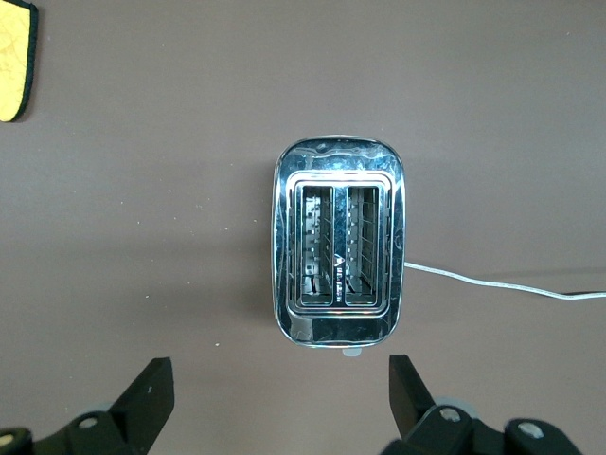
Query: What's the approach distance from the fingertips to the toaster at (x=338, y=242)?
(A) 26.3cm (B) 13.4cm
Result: (A)
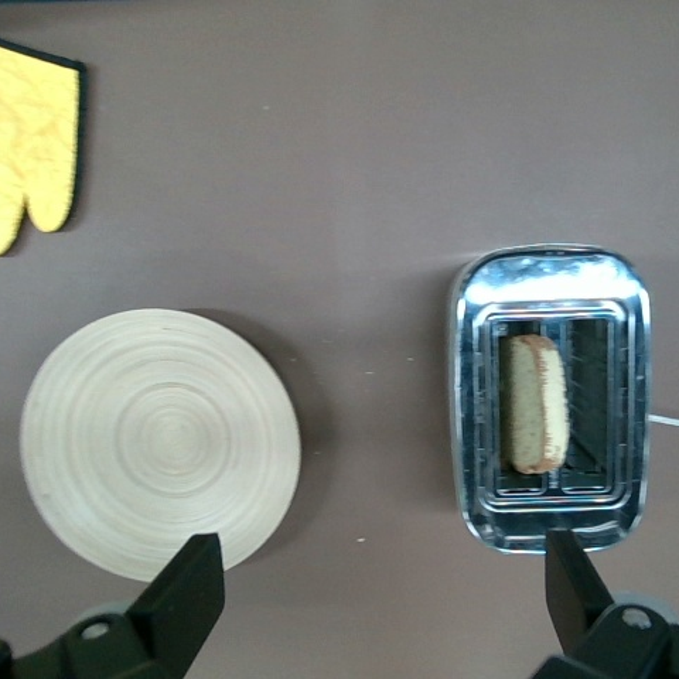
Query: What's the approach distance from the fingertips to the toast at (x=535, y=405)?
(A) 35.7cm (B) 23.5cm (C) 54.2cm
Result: (B)
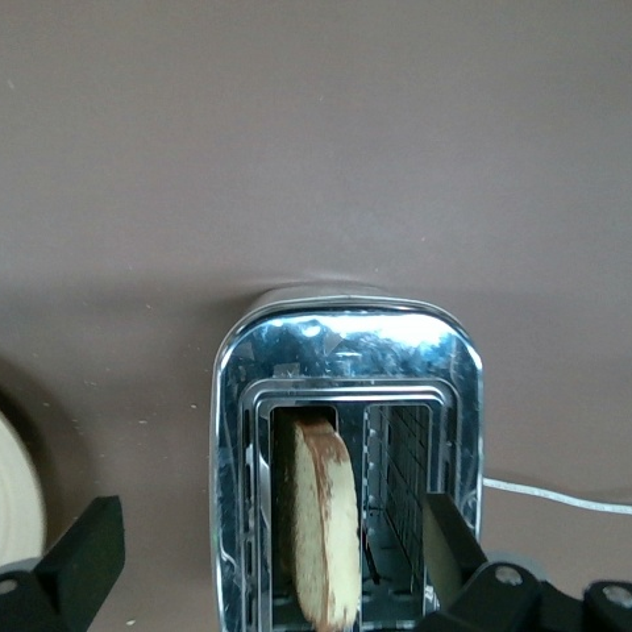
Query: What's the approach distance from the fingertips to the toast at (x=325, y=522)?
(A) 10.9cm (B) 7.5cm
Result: (B)
